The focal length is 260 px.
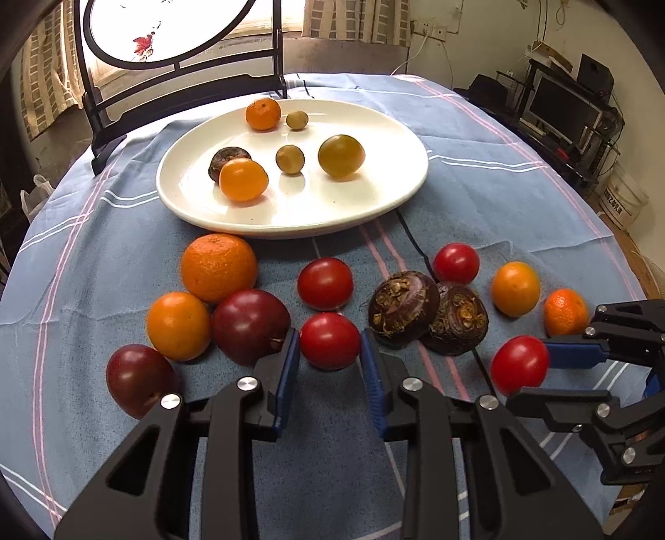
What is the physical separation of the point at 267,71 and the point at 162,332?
1.13 metres

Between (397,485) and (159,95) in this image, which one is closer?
(397,485)

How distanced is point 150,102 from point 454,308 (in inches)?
19.95

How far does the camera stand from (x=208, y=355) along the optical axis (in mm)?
126

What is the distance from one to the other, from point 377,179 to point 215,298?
169 millimetres

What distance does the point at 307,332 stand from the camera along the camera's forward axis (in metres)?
0.11

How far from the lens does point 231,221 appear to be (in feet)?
0.58

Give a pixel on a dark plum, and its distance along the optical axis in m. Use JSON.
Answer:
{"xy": [249, 326], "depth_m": 0.107}

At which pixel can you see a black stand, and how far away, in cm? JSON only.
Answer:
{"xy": [183, 96], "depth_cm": 29.9}

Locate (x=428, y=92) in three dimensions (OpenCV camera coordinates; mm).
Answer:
(240, -434, 467)

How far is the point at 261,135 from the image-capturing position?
26.9cm

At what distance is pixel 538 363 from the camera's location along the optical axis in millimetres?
79

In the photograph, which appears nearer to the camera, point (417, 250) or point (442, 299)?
point (442, 299)

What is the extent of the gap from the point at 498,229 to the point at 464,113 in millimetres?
363

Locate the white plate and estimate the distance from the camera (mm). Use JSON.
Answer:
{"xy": [291, 229], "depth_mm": 138}

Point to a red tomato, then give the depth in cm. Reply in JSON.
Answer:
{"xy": [329, 347], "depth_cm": 10.9}

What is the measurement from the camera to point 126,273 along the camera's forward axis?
0.15 meters

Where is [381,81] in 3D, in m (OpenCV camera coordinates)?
(0.134, -0.485, 0.502)

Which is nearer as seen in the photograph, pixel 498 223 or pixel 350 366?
pixel 350 366

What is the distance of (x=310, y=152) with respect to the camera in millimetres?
245

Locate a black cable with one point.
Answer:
(415, 245)

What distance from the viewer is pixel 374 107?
36.7 centimetres
